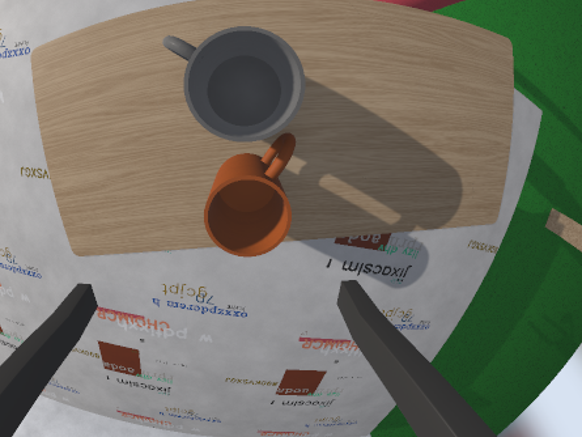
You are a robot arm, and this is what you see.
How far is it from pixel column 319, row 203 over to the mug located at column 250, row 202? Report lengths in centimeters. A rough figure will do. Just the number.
8
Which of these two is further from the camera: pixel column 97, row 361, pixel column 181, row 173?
pixel column 97, row 361
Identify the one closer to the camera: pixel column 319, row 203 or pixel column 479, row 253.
pixel column 319, row 203
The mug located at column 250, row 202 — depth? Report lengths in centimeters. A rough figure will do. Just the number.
31
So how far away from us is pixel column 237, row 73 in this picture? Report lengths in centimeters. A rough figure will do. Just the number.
25
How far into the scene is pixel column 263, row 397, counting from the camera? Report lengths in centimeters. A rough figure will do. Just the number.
45
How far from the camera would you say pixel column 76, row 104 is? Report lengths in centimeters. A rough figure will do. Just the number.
23
